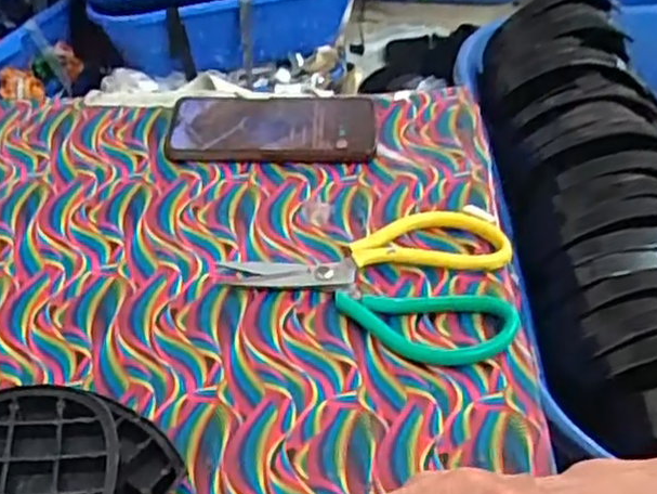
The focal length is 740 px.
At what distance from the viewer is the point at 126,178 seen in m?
0.574

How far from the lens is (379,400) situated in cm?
42.4

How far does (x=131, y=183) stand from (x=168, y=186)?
0.099ft

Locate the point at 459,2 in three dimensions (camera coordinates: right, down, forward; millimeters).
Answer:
(392, -743, 2464)

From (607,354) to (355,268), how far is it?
0.179 metres

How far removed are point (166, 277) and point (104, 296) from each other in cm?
4.3

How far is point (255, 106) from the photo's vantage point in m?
0.637

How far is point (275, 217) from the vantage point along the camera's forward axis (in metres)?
0.543

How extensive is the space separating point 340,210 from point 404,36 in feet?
6.406

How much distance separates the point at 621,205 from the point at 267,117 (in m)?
0.284

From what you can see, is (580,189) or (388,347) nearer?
(388,347)

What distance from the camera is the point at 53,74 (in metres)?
1.786

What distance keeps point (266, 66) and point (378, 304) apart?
1.436 metres

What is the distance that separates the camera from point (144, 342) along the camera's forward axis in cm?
45.2

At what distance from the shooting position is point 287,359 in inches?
17.61

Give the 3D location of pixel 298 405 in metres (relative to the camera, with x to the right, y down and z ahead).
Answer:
(-0.018, 0.091, 0.419)

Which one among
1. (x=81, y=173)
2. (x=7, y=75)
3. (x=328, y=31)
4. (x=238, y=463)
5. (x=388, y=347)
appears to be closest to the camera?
(x=238, y=463)

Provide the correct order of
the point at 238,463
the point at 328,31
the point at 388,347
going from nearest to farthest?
the point at 238,463, the point at 388,347, the point at 328,31

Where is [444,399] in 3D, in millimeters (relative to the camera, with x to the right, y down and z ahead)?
(65, 87, 426)

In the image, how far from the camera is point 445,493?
26.1 centimetres

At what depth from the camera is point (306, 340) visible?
0.456 metres

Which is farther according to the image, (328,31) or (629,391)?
(328,31)

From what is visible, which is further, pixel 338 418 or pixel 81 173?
pixel 81 173
